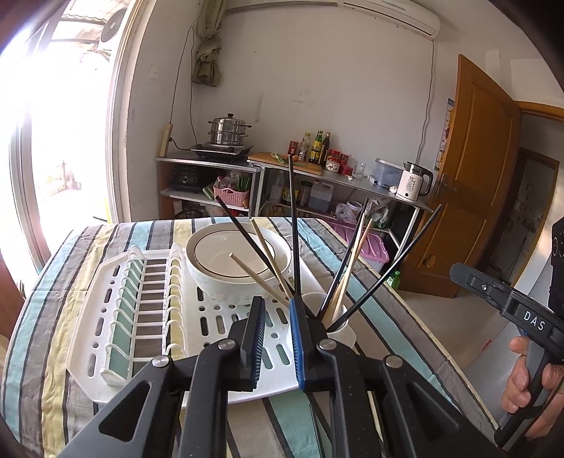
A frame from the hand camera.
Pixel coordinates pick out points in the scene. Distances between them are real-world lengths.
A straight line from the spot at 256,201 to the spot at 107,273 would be 1.098 metres long.
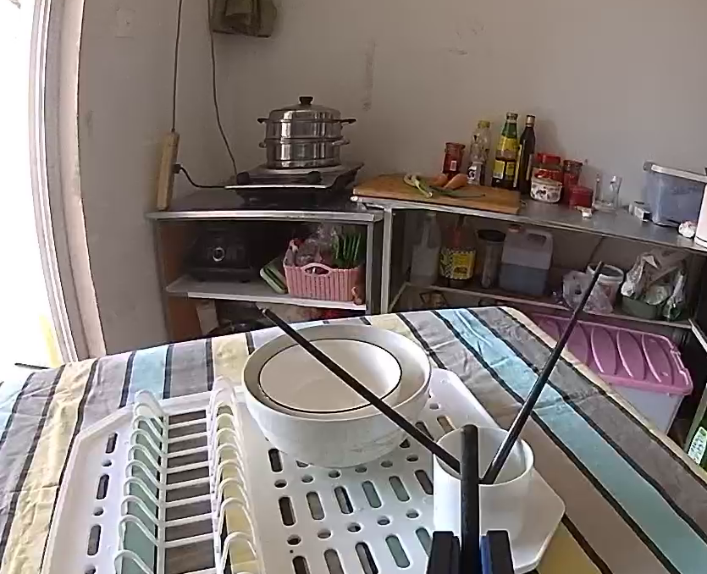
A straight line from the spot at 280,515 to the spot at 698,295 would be 1.686 metres long.
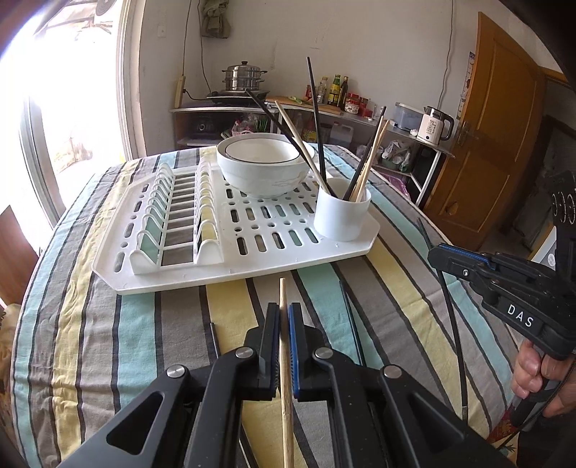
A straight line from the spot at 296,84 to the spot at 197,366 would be 1.765 metres long.
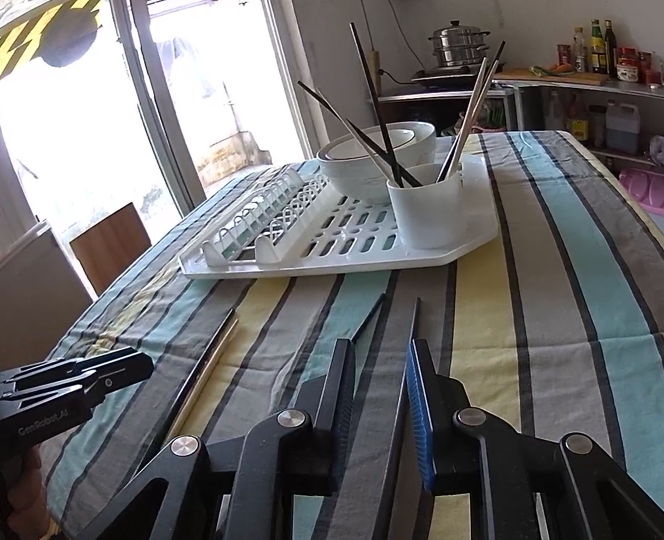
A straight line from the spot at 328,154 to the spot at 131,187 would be 1.105 metres long.
